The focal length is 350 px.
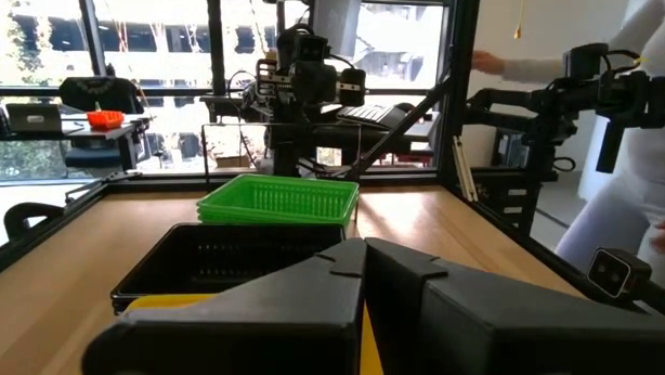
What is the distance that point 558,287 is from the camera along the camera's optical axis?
1.400 ft

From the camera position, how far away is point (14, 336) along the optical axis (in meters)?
0.355

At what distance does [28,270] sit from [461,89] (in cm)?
85.4

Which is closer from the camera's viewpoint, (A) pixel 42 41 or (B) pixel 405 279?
(B) pixel 405 279

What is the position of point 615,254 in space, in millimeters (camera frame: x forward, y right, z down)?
(415, 339, 80)

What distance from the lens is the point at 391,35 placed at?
2736 millimetres

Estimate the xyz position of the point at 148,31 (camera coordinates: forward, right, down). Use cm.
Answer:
(234.8, -123.6, -104.6)

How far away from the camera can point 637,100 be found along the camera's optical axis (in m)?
0.553

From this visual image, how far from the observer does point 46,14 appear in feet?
7.332

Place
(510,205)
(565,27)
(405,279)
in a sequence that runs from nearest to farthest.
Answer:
(405,279), (510,205), (565,27)

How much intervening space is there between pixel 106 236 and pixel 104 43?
2.359 meters

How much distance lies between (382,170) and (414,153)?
0.320 feet

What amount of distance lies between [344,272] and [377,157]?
2.521 feet

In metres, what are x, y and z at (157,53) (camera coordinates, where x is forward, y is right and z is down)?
(2.394, -1.200, -0.917)

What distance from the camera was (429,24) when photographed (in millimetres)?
2748

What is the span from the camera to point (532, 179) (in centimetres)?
84.1

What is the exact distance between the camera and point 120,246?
0.530 metres

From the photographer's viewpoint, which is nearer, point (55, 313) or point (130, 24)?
point (55, 313)

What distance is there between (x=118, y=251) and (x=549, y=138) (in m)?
0.894

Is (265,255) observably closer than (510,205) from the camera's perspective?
Yes

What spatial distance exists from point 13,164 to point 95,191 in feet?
7.011

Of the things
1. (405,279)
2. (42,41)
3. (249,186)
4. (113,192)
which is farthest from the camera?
(42,41)

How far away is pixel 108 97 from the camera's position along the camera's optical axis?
1.908 m
